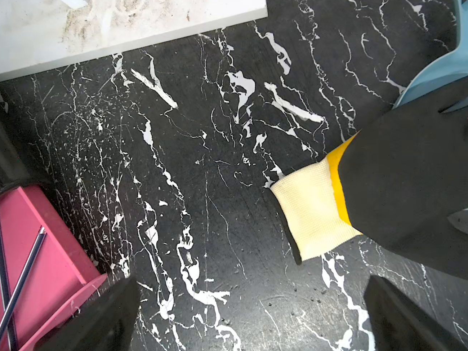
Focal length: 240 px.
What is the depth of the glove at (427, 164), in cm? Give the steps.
Actual span ≈ 13.8 cm
Edges: (414, 260), (438, 88)
Apparent span = √((438 − 414)² + (260 − 88)²) = 174 px
Distance from the camera = focal length × actual span ÷ apparent span = 240 × 13.8 ÷ 174 = 19.0 cm
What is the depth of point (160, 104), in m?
0.293
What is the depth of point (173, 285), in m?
0.267
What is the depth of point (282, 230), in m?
0.250
